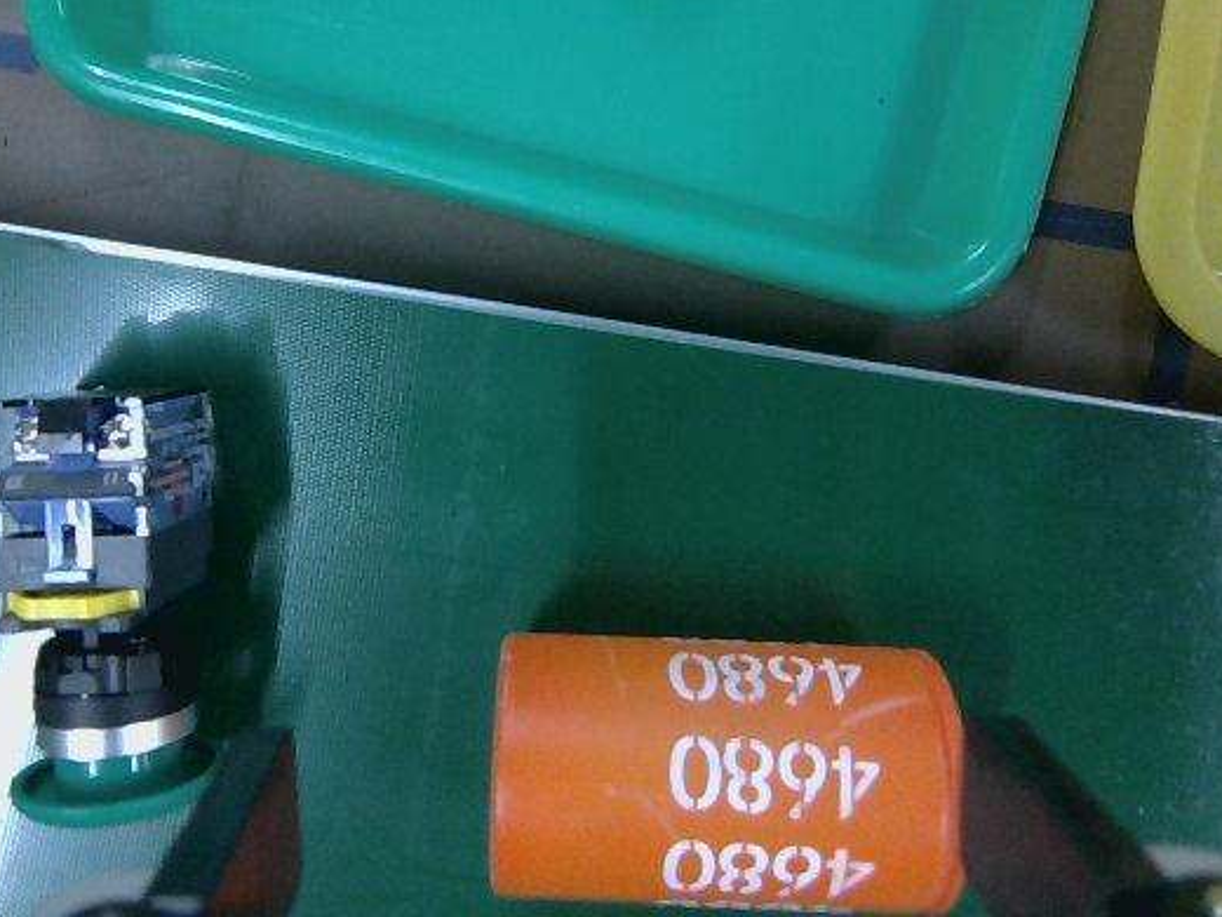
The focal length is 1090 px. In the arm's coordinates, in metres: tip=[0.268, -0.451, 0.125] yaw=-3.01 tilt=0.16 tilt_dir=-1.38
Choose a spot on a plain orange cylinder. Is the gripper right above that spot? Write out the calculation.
Plain orange cylinder: at (668, 770)
Spot straight below the gripper: (621, 746)
Gap right in the picture ~ 0.006 m
Gap up in the picture ~ -0.003 m
Picture right, in the arm's axes = (cos(yaw), sin(yaw)) = (cos(-3.01), sin(-3.01)) = (-0.991, -0.131)
Picture up, in the arm's axes = (-sin(yaw), cos(yaw)) = (0.131, -0.991)
Move = gap right * picture right + gap up * picture up = 0.006 * (-0.991, -0.131) + (-0.003) * (0.131, -0.991) = (-0.006, 0.002) m
Goal = tip + move = (0.268, -0.451) + (-0.006, 0.002) = (0.262, -0.449) m
Length of the move = sqrt((-0.006)**2 + 0.002**2) = 0.006 m
Lined up (within 0.02 m)? 0.006 < 0.02, so yes
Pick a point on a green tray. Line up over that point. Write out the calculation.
Green tray: at (783, 59)
Spot straight below the gripper: (621, 746)
Gap right in the picture ~ 0.053 m
Gap up in the picture ~ 0.138 m
Picture right, in the arm's axes = (cos(yaw), sin(yaw)) = (cos(-3.01), sin(-3.01)) = (-0.991, -0.131)
Picture up, in the arm's axes = (-sin(yaw), cos(yaw)) = (0.131, -0.991)
Move = gap right * picture right + gap up * picture up = 0.053 * (-0.991, -0.131) + 0.138 * (0.131, -0.991) = (-0.034, -0.144) m
Goal = tip + move = (0.268, -0.451) + (-0.034, -0.144) = (0.234, -0.595) m
Length of the move = sqrt((-0.034)**2 + (-0.144)**2) = 0.148 m
Lined up before the move (within 0.02 m)? 0.148 >= 0.02, so no
